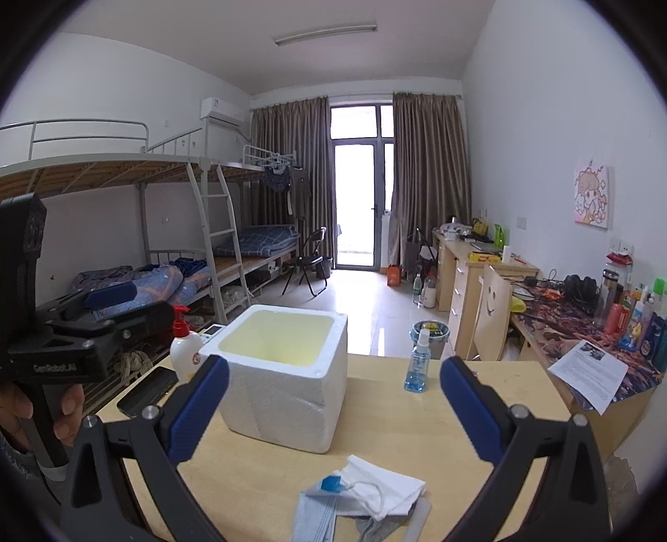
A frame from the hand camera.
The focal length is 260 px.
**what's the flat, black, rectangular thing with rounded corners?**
a phone

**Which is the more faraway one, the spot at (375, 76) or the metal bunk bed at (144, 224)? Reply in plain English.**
Of the pair the spot at (375, 76) and the metal bunk bed at (144, 224), the one farther out is the spot at (375, 76).

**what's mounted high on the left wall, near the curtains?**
an air conditioner

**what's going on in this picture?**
a hand-held gripper is over a wooden table with a foam box and a few other items on it, in a dorm-style room with bunk beds and desks.

